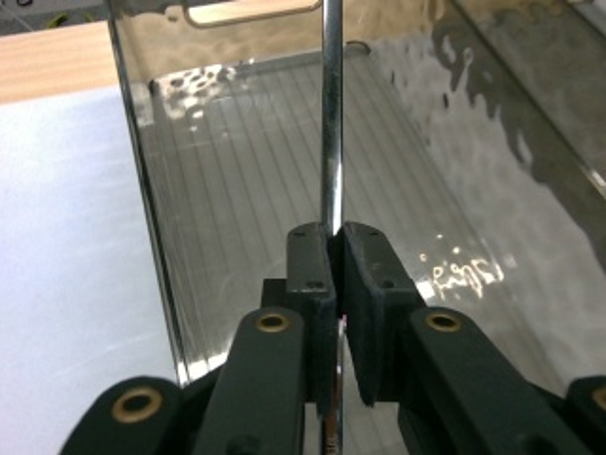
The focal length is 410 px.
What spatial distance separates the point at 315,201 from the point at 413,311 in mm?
152

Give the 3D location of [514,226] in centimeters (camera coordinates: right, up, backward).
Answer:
(9.7, 0.0, -18.9)

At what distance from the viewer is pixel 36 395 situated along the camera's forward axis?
0.556 ft

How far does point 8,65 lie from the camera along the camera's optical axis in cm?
28.7

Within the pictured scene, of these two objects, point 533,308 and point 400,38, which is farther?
point 400,38

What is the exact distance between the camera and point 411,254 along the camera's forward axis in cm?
20.9

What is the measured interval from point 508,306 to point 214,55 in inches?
8.75

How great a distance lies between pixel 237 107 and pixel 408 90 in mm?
103

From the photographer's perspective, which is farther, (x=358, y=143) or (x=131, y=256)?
(x=358, y=143)

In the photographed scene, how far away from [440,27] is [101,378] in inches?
8.96

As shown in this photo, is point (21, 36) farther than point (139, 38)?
Yes

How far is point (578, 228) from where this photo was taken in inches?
6.13

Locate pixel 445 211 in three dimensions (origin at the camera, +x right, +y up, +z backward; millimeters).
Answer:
(77, 9, -222)

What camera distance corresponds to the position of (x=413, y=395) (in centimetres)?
6.9

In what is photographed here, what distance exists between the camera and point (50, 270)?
0.196 m

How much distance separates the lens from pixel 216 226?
209mm

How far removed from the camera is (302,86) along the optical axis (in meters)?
0.261
